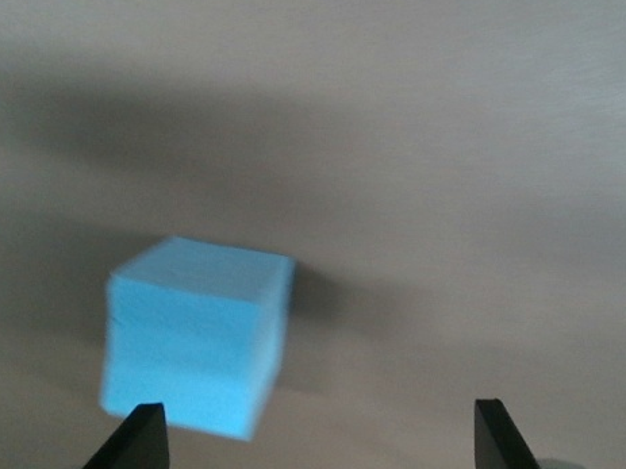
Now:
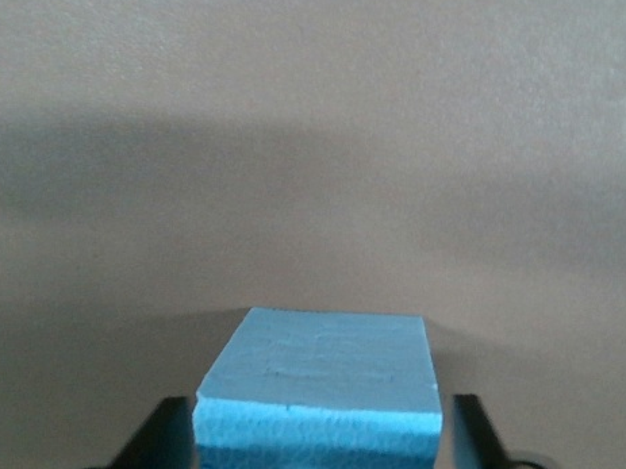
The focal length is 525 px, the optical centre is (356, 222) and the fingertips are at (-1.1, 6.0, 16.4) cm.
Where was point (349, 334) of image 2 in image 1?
[232, 259]
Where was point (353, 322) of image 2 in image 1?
[240, 253]
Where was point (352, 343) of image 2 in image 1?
[229, 264]
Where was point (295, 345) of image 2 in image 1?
[190, 259]
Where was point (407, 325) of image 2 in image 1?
[273, 259]
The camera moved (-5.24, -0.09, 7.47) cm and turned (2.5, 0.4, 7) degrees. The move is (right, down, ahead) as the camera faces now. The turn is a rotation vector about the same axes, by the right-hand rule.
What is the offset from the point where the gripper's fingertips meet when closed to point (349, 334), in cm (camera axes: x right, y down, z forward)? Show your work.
Same point in image 1: (232, 259)
Lens distortion: small
Corrected for the turn = (232, 259) rotated by (-2.5, -0.4, -7) degrees = (234, 297)
Shift in x = 234 - 349 = -115 px
Pixels from centre = 234 - 356 = -122 px
Depth = (focal length * move right - pixels from centre * move ahead) / shift = (525 * (-5.24) - (-122) * 7.47) / (-115) = (-2751 - (-911.34)) / (-115) = -1839.66 / (-115) = 16.0 cm
Right of the camera = (x - centre x) * depth / focal length = (349 - 356) * 16.0 / 525 = -0.2 cm
Down from the camera = (y - centre y) * depth / focal length = (334 - 222) * 16.0 / 525 = 3.4 cm
From the fingertips = (right, down, depth) - fingertips = (-0.2, 3.4, 16.0) - (-1.1, 6.0, 16.4) = (0.9, -2.6, -0.4) cm
Between the fingers? no
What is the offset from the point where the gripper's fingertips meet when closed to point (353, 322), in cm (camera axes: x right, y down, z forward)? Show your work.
Same point in image 1: (240, 253)
Lens distortion: small
Corrected for the turn = (240, 253) rotated by (-2.5, -0.4, -7) degrees = (242, 290)
Shift in x = 242 - 353 = -111 px
Pixels from centre = 242 - 356 = -114 px
Depth = (focal length * move right - pixels from centre * move ahead) / shift = (525 * (-5.24) - (-114) * 7.47) / (-111) = (-2751 - (-851.58)) / (-111) = -1899.42 / (-111) = 17.1 cm
Right of the camera = (x - centre x) * depth / focal length = (353 - 356) * 17.1 / 525 = -0.1 cm
Down from the camera = (y - centre y) * depth / focal length = (322 - 222) * 17.1 / 525 = 3.3 cm
From the fingertips = (right, down, depth) - fingertips = (-0.1, 3.3, 17.1) - (-1.1, 6.0, 16.4) = (1.0, -2.7, 0.7) cm
Between the fingers? no
